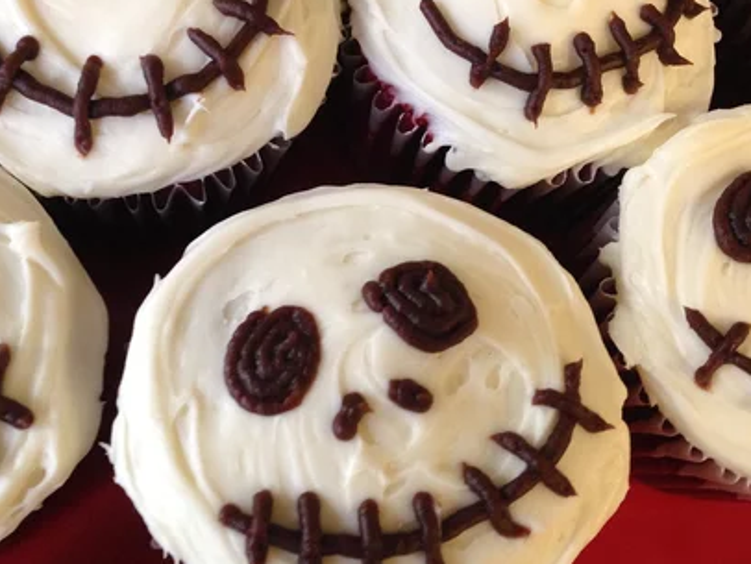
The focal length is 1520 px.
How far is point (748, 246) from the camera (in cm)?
22.9
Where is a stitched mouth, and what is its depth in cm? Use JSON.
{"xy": [426, 502], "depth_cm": 20.9}
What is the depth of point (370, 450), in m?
0.211
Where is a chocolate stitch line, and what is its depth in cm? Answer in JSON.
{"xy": [450, 524], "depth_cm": 20.9}
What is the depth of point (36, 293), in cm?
21.9
